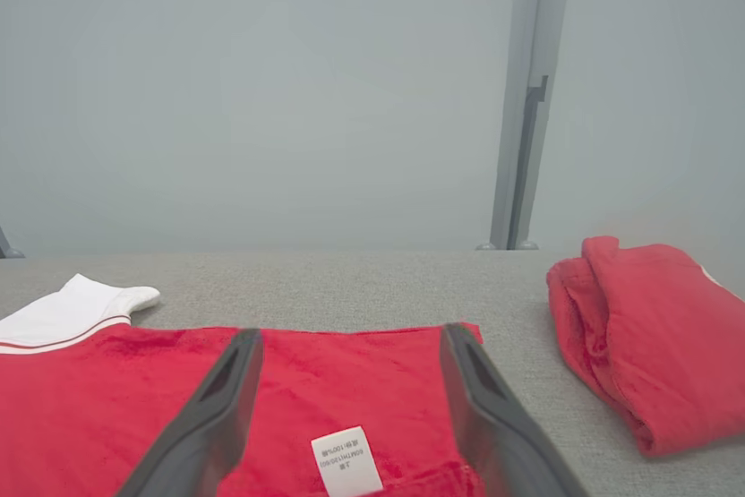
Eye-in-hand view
**Question:** Seen from the wrist camera, is moving the garment at [17, 427] toward the white label at [343, 456] a move to the right or to the left?
**Answer:** right

**Question:** Is the white label at [343, 456] less than 1 cm wide?
**Answer:** no

